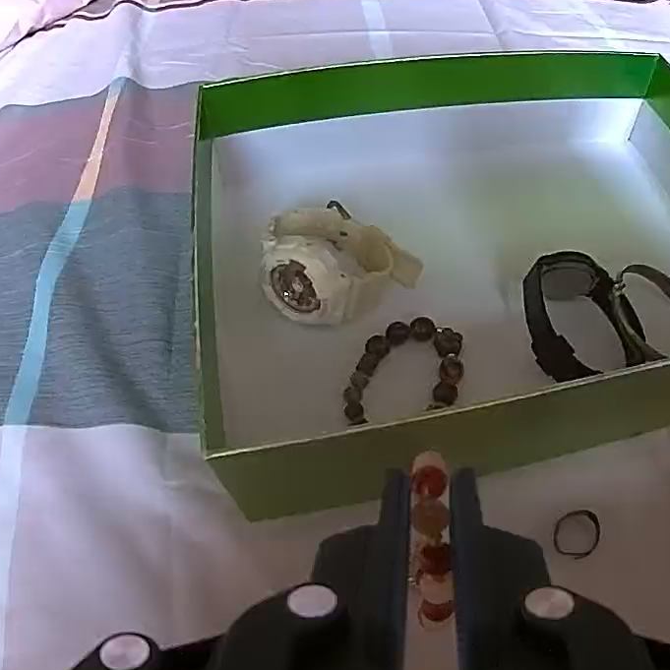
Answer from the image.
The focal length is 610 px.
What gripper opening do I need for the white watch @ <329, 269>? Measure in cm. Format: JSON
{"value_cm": 6.6}
